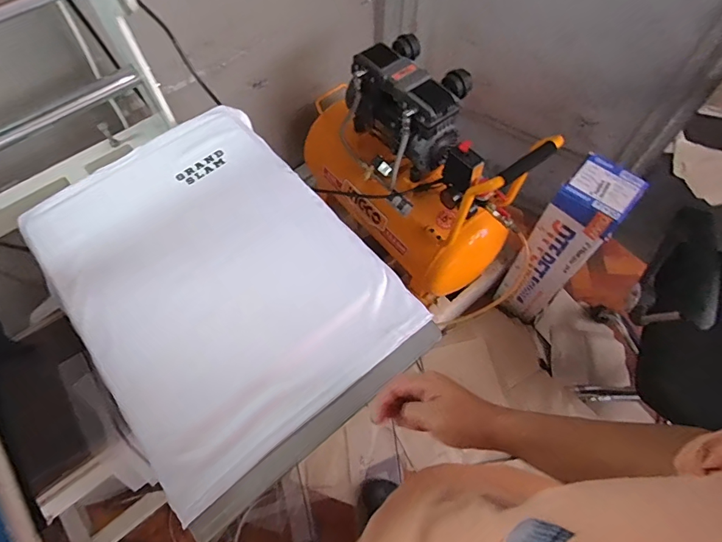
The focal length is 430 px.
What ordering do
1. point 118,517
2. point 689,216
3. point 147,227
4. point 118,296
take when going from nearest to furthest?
1. point 118,296
2. point 147,227
3. point 689,216
4. point 118,517

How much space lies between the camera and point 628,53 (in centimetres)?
109.2

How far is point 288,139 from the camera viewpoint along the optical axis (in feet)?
4.430

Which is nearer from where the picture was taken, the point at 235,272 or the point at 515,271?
the point at 235,272

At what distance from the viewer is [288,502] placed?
1.326 meters

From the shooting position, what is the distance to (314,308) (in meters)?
0.651

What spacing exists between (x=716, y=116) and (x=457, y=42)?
1807 mm

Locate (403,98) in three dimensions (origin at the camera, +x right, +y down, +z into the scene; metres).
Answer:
(0.096, -0.389, 0.966)

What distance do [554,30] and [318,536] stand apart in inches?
62.98

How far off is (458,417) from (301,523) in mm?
1136

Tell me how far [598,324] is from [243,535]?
1420 mm

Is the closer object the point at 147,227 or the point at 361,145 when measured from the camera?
the point at 147,227

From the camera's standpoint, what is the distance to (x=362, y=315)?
63.2 cm

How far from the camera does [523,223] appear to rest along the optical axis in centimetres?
186.1

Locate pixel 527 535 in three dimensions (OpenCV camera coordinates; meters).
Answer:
(0.102, 0.162, 0.261)

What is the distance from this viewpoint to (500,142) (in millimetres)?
1580

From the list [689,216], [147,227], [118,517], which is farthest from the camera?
[118,517]

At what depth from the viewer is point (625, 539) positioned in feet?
0.716

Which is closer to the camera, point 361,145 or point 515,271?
point 361,145

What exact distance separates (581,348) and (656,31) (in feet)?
3.357

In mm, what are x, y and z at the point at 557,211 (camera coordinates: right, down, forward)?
(499, -151, 1084)

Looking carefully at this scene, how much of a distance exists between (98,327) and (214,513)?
0.992ft

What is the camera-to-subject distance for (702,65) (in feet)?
3.332
